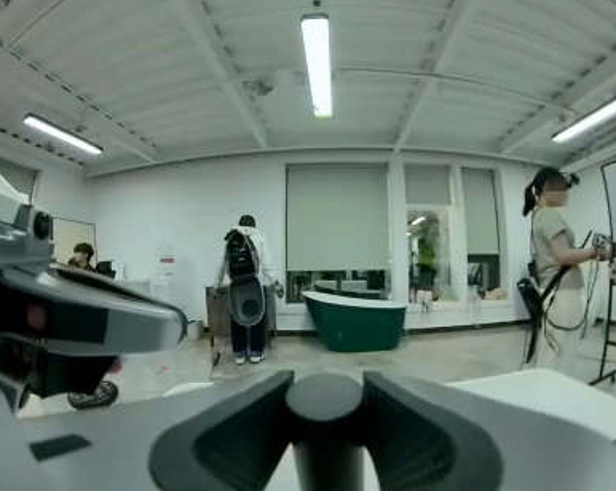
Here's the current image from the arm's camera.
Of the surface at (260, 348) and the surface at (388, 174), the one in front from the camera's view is the surface at (260, 348).
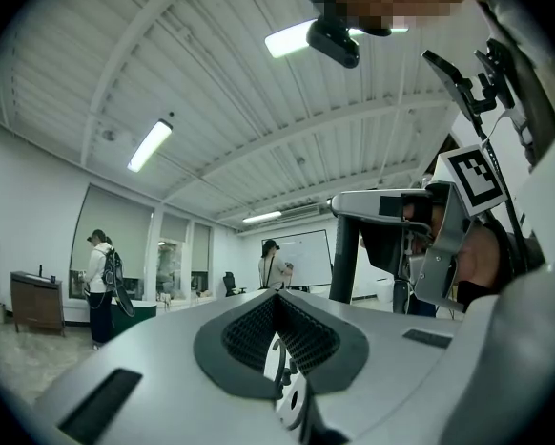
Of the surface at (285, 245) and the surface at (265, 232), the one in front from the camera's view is the surface at (285, 245).
